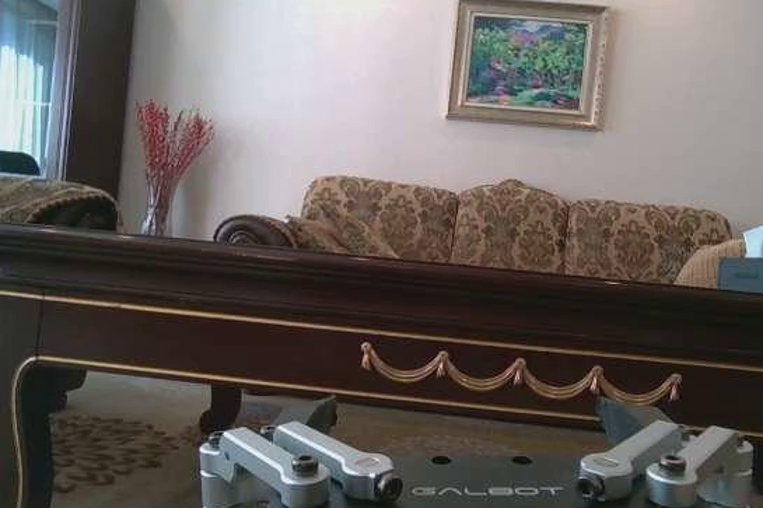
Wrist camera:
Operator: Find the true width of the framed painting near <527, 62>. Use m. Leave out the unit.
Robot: 0.78
